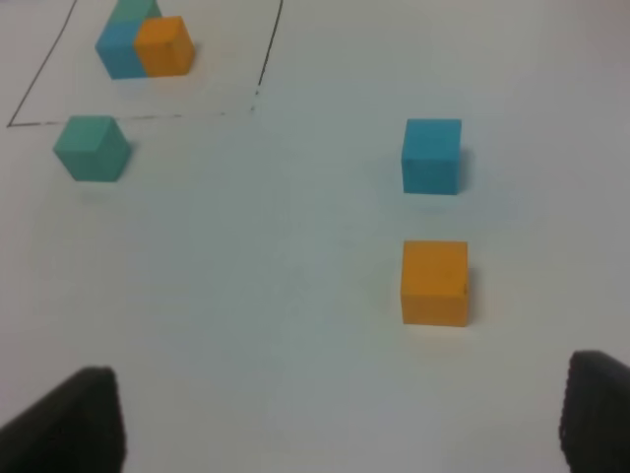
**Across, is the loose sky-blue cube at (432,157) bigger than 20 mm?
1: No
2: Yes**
2

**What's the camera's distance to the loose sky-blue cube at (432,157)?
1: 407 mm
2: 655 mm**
1

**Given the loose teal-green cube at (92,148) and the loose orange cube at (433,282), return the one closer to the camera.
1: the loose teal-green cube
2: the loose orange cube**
2

